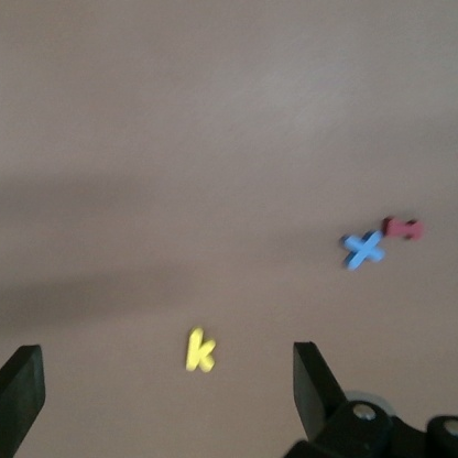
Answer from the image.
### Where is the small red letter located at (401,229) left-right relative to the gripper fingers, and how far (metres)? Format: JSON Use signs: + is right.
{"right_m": 0.191}

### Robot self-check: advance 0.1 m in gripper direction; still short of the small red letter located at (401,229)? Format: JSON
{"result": true}

